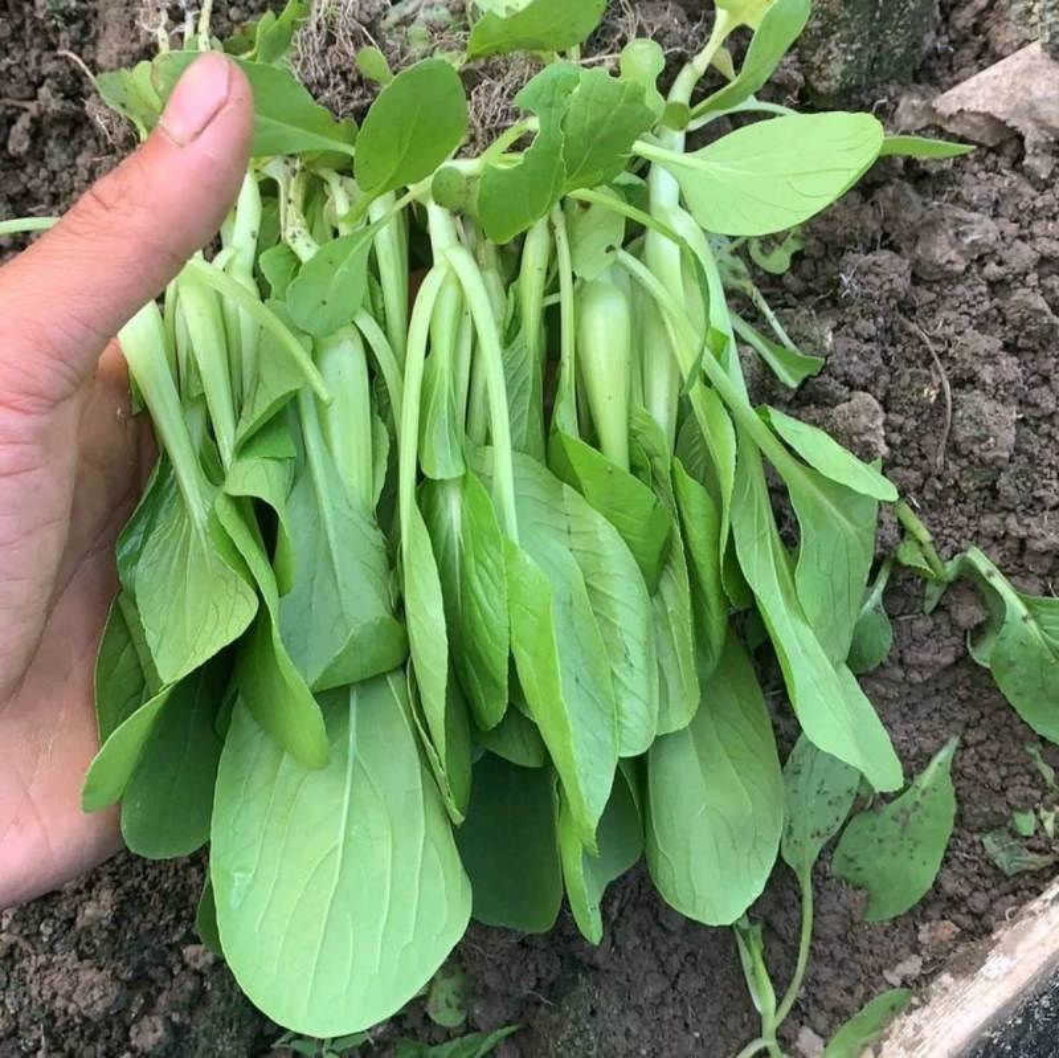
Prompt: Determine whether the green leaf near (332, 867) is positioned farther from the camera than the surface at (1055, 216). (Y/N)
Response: N

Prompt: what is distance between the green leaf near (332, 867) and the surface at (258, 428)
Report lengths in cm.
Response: 8.5 cm

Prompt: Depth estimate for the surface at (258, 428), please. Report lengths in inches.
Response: 12.6 in

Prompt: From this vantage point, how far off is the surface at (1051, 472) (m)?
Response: 0.385 m

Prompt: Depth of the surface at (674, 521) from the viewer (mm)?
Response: 337 mm

